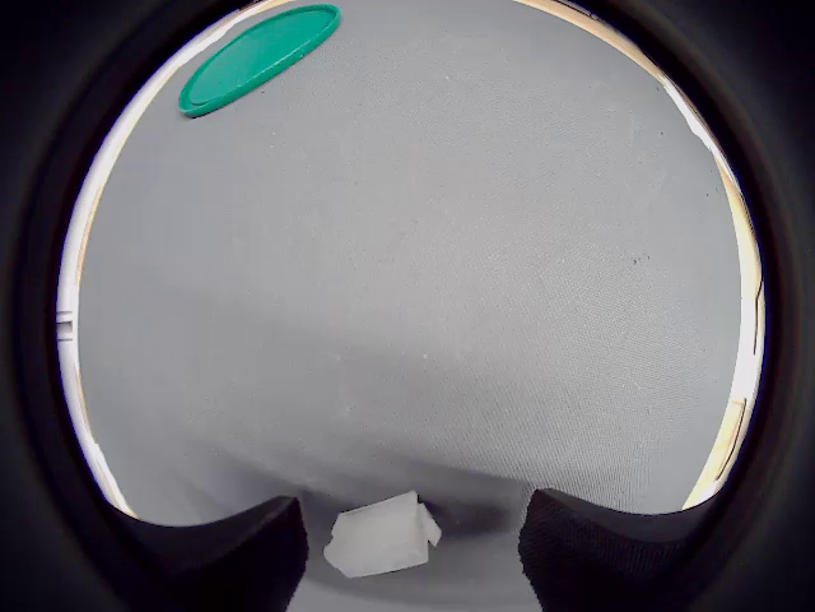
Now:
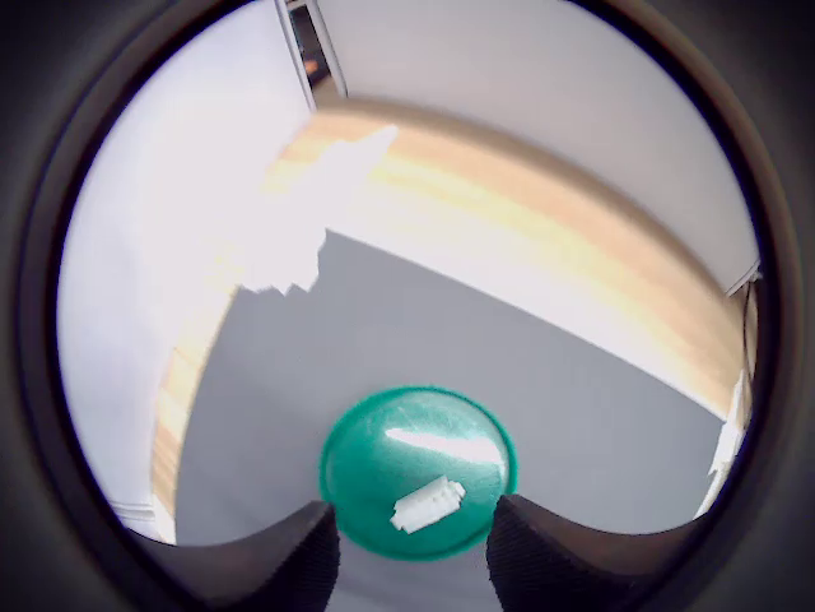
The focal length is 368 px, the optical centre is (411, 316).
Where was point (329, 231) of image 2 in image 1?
[235, 23]
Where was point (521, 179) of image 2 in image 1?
out of view
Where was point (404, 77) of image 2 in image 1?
out of view
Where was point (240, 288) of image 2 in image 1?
[178, 68]
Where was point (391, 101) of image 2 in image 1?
out of view
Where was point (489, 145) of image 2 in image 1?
out of view
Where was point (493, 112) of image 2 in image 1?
out of view
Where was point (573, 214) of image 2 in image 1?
out of view
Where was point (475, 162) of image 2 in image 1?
out of view
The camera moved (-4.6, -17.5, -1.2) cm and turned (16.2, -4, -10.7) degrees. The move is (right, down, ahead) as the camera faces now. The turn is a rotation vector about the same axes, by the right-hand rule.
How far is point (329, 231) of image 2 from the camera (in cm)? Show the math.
Same point in image 1: (235, 23)
Lens distortion: too large to triangulate
Depth by eye ~ 17.6 cm
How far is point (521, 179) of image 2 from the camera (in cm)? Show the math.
Same point in image 1: out of view, so can't triangulate
Depth by eye ~ 17.4 cm
